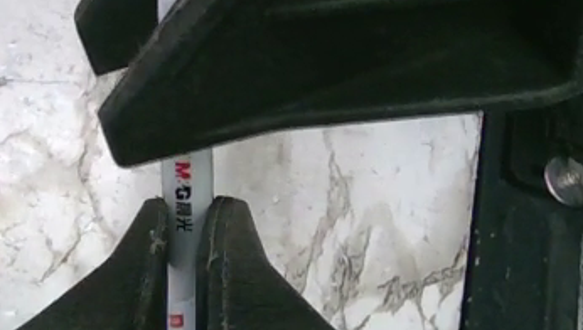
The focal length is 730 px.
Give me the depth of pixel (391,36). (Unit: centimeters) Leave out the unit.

12.5

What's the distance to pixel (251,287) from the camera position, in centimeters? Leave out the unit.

9.6

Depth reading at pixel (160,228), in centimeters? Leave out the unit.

12.2

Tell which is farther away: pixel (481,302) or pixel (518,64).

pixel (481,302)

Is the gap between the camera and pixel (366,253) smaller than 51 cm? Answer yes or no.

yes

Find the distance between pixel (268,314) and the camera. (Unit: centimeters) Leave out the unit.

8.7

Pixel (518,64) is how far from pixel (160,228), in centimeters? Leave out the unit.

6.7

